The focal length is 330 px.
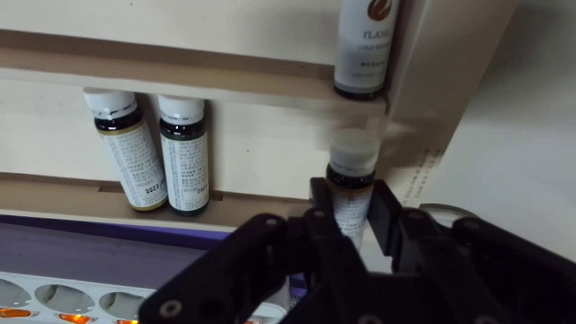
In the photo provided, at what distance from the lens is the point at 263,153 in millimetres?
201

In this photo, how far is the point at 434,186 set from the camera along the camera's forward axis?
0.738ft

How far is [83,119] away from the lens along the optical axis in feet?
0.606

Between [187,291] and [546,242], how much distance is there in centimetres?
29.0

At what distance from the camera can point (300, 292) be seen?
0.288 meters

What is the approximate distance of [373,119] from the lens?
17.5 centimetres

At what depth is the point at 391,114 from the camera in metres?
0.156

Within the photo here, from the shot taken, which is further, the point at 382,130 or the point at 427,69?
the point at 382,130

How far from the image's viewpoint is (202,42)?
0.160m

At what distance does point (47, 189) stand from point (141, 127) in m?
0.091

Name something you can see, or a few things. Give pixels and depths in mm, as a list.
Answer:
- purple sheet (90,252): 234 mm
- small white-labelled bottle (352,198): 155 mm

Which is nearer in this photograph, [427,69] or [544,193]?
[427,69]

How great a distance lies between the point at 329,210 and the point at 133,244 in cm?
18.1

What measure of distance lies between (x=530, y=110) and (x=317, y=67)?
12.6 cm

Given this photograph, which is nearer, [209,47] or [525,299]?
[525,299]

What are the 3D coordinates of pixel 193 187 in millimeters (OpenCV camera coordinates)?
(-55, 14, 189)

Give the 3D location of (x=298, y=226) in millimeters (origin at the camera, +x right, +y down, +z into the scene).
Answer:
(3, 24, 127)

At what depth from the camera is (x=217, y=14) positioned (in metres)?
0.153
